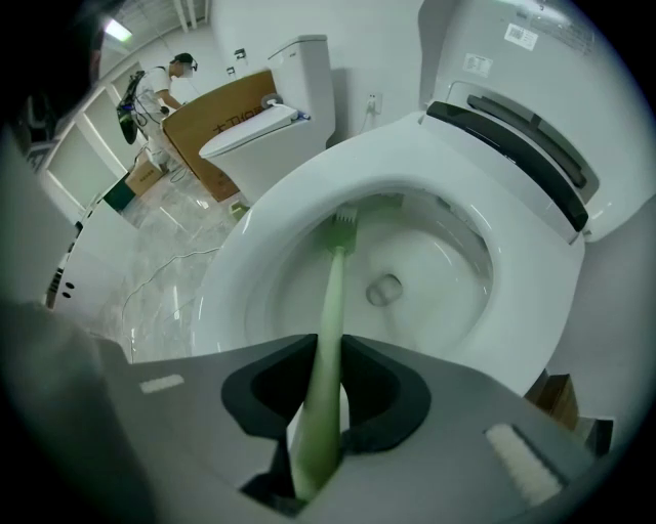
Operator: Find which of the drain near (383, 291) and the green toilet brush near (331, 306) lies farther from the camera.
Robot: The drain
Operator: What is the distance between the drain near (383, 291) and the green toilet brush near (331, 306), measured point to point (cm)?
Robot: About 29.0 cm
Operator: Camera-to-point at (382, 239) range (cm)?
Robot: About 34.4 cm
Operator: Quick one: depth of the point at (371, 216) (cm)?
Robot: About 32.7 cm
